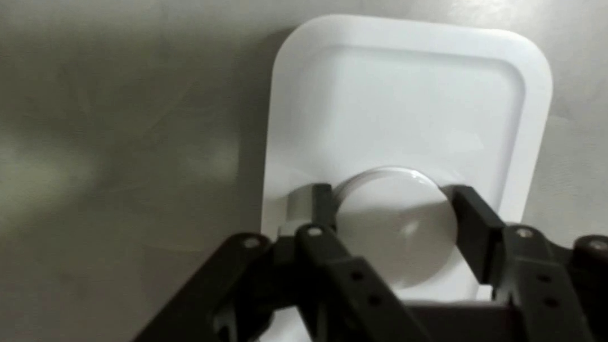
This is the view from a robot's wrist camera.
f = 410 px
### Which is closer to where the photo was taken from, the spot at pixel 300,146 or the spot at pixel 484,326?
That's the spot at pixel 484,326.

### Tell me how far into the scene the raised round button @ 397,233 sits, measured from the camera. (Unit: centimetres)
It's roughly 17.4 cm from the lens.

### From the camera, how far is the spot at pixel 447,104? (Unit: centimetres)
17.4 cm from the camera.

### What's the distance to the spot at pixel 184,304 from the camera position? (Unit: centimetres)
The spot at pixel 184,304 sits about 9.4 cm away.

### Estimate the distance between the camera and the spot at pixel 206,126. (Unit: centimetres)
19.6 cm, roughly.

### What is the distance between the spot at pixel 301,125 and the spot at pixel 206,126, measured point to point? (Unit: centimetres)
~4.8 cm

